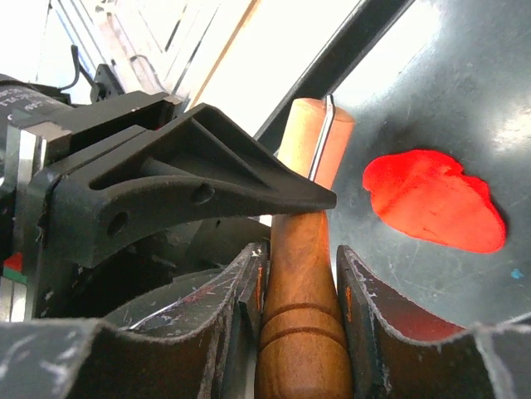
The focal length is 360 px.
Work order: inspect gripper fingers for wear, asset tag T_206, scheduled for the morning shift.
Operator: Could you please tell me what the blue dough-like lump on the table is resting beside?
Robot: The dough-like lump is actually red, not blue, and it lies beside the gripper and the tool it is holding.
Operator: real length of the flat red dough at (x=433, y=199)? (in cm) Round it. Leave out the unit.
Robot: 10
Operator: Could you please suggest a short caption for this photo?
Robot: Robot gripper holding a wooden-handled tool
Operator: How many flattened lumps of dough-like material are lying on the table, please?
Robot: There is one flattened lump on the table.
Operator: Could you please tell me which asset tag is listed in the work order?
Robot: The asset tag listed in the work order is T_206.
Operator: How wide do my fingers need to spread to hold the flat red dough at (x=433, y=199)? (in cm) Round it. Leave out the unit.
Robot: 6
